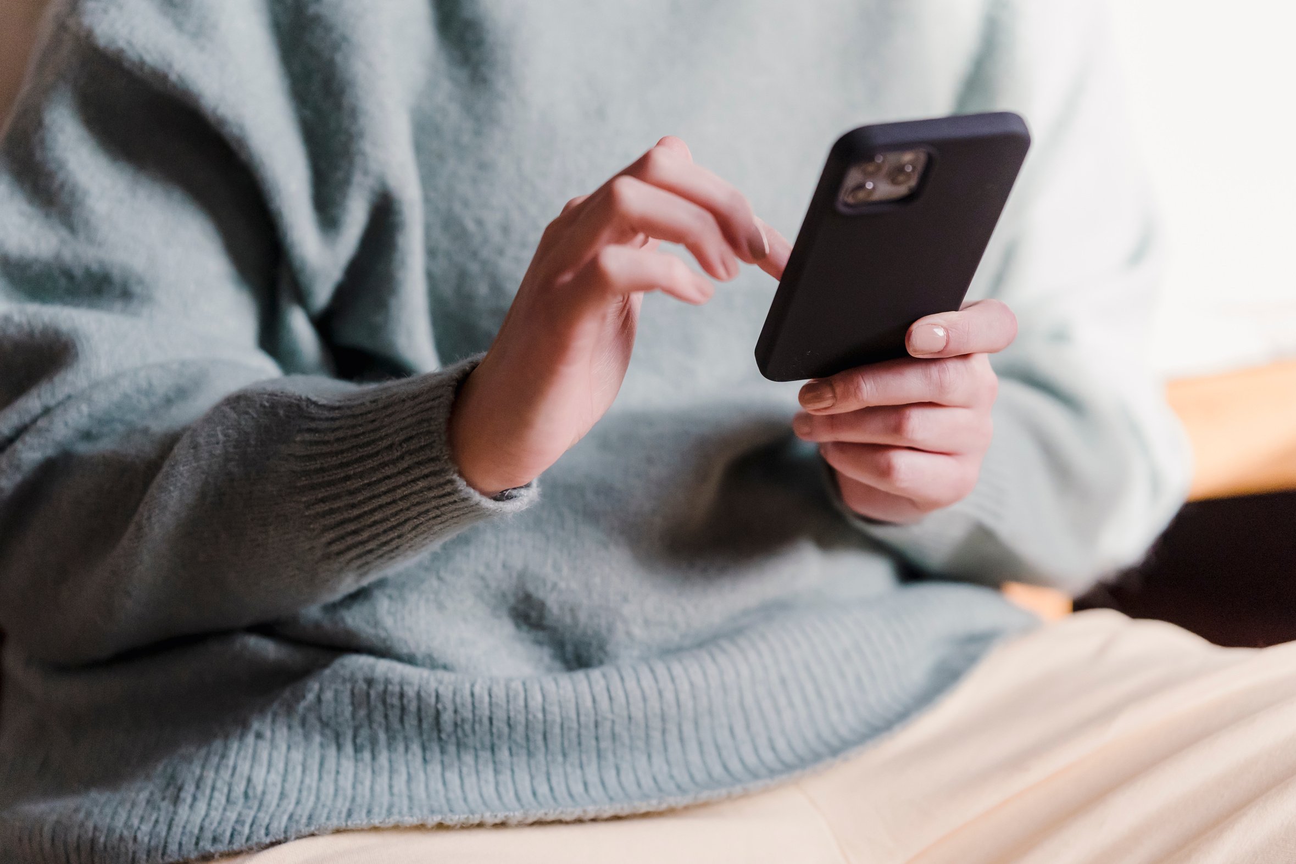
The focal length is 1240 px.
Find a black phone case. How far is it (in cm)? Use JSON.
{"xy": [890, 245], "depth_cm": 48.8}
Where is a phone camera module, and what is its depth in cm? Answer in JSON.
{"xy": [883, 178], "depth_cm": 45.8}
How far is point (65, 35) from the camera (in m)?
0.582
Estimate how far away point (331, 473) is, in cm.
54.8
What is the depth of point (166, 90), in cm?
58.5
